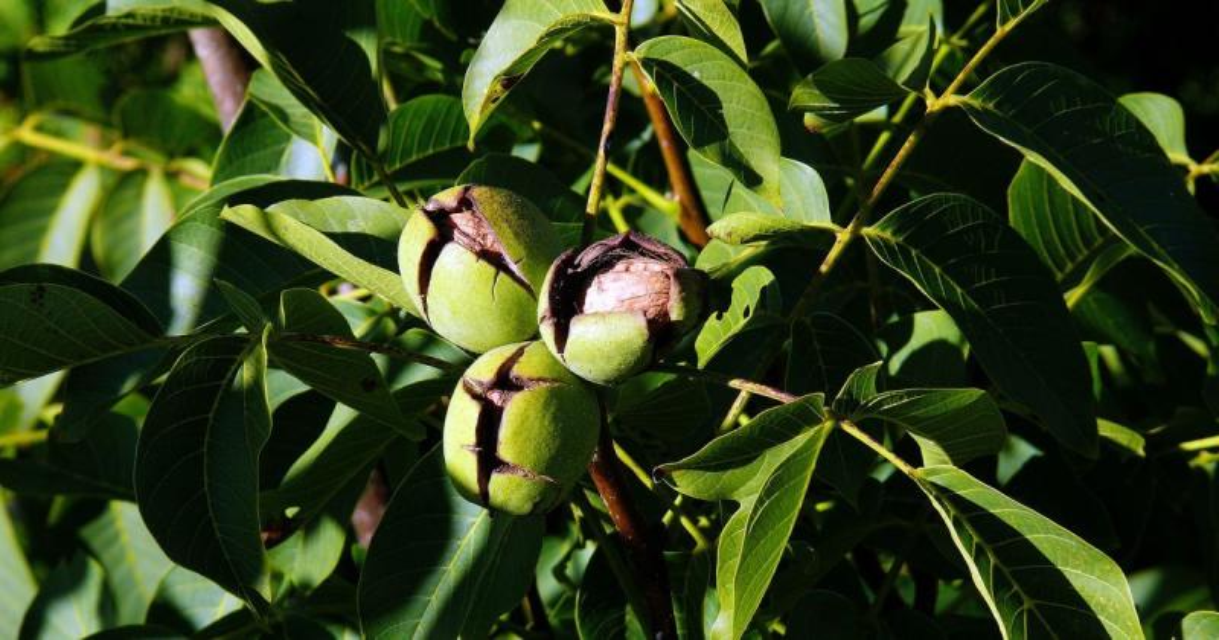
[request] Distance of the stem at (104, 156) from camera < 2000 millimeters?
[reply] yes
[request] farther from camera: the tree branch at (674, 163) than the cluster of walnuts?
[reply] yes
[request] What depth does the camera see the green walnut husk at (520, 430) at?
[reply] 523 millimeters
